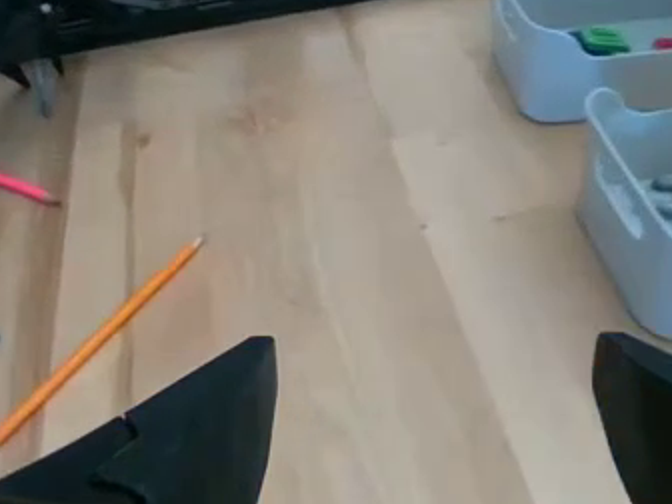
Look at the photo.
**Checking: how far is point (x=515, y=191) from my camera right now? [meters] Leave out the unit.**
0.434

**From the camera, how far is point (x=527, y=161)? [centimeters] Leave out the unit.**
45.3

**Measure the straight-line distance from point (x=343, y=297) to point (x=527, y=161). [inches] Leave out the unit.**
6.8

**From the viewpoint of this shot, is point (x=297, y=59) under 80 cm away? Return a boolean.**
true

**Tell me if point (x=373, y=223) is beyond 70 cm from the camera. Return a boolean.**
false

